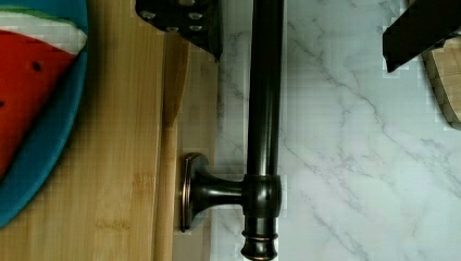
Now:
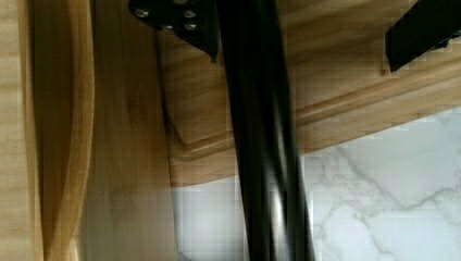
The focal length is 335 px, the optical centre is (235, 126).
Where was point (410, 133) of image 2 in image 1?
out of view
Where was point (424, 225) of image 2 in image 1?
out of view
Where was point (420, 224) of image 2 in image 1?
out of view
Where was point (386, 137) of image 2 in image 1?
out of view
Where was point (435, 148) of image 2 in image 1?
out of view
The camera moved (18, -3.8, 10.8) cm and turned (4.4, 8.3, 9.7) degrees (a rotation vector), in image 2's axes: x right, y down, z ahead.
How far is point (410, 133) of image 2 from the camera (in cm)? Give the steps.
In image 1: out of view, so can't triangulate
Estimated depth: about 19.3 cm
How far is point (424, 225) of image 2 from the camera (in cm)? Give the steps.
In image 1: out of view, so can't triangulate
Estimated depth: about 18.9 cm
